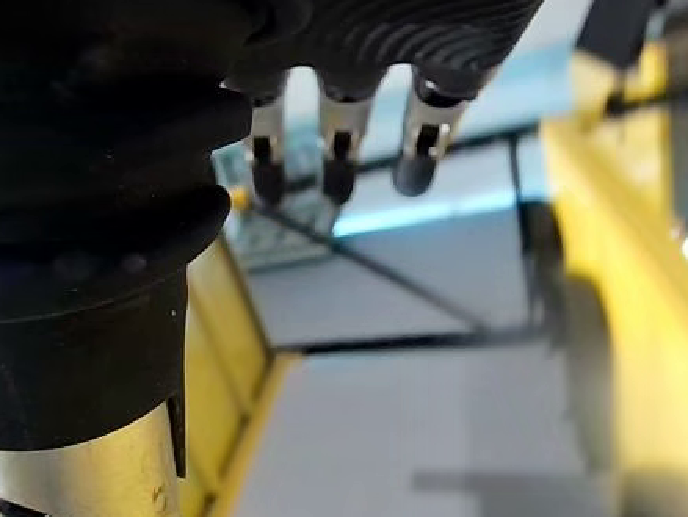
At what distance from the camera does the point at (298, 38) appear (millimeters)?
100
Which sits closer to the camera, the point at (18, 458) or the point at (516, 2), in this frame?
point at (18, 458)
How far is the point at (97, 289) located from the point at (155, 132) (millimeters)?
22
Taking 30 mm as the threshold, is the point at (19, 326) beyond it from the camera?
yes
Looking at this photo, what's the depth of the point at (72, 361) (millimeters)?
66
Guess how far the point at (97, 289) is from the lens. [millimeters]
58
